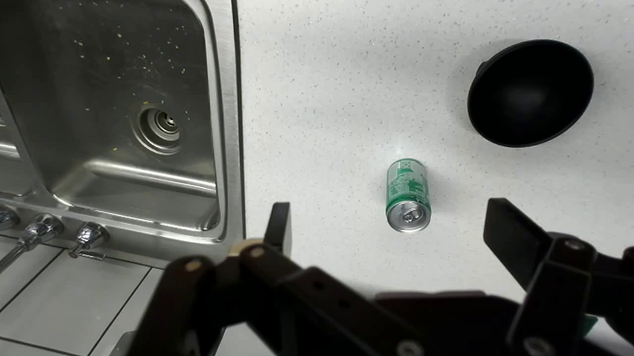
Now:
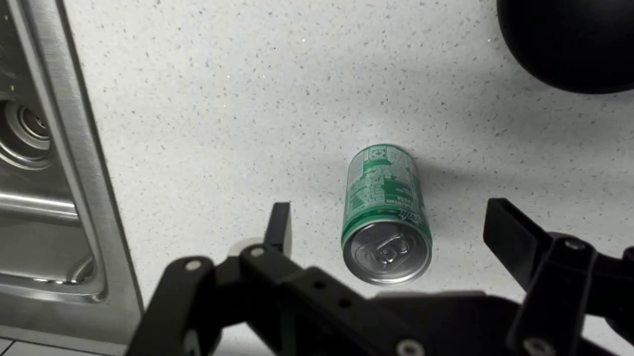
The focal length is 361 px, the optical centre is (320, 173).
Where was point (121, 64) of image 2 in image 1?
[265, 108]
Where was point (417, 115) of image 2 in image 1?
[428, 144]
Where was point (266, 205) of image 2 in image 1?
[336, 188]
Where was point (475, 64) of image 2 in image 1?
[461, 120]
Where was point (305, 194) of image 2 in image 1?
[359, 183]
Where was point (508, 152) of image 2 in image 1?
[478, 166]
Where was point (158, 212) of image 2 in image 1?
[269, 189]
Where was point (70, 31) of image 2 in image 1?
[240, 90]
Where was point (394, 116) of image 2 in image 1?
[415, 144]
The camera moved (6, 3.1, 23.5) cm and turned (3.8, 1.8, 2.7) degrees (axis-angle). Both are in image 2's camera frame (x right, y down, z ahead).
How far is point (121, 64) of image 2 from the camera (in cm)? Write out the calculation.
In image 1: (265, 108)
Lens distortion: small
Corrected for the turn = (265, 108) rotated by (-3.8, -1.8, -2.7) degrees = (251, 135)
Parallax in x = 251 − 121 = 130 px
Pixels from centre = 251 − 320 = -69 px
Depth = (focal length × move right − pixels from centre × move ahead) ÷ parallax = (361 × 6 − (-69) × 23.5) ÷ 130 = (2166 − (-1621.5)) ÷ 130 = 3787.5 ÷ 130 = 29.1 cm
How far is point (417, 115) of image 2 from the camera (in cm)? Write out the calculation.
In image 1: (428, 144)
Lens distortion: small
Corrected for the turn = (428, 144) rotated by (-3.8, -1.8, -2.7) degrees = (414, 163)
Parallax in y = 163 − 115 = 48 px
Pixels from centre = 163 − 173 = -10 px
Depth = (focal length × move down − pixels from centre × move ahead) ÷ parallax = (361 × 3.1 − (-10) × 23.5) ÷ 48 = (1119.1 − (-235)) ÷ 48 = 1354.1 ÷ 48 = 28.2 cm
